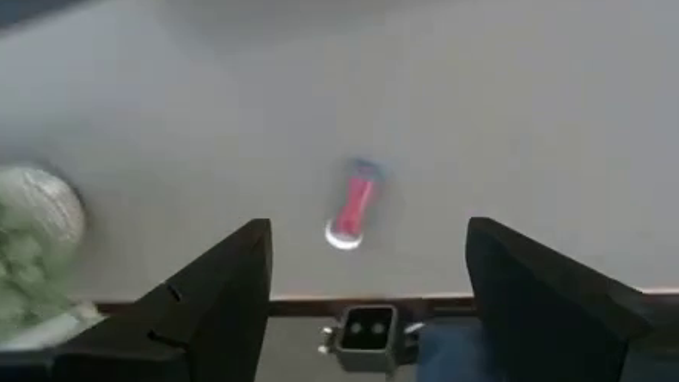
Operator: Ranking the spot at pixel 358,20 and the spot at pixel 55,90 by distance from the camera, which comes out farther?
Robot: The spot at pixel 55,90.
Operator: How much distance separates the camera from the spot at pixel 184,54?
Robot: Around 13.1 inches.
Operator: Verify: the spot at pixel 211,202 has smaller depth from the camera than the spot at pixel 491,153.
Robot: No.
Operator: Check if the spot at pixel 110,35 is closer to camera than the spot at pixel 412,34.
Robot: No.
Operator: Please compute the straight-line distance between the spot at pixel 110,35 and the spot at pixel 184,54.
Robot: Around 2.2 inches.
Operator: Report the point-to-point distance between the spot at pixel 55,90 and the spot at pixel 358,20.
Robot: Around 9.7 inches.
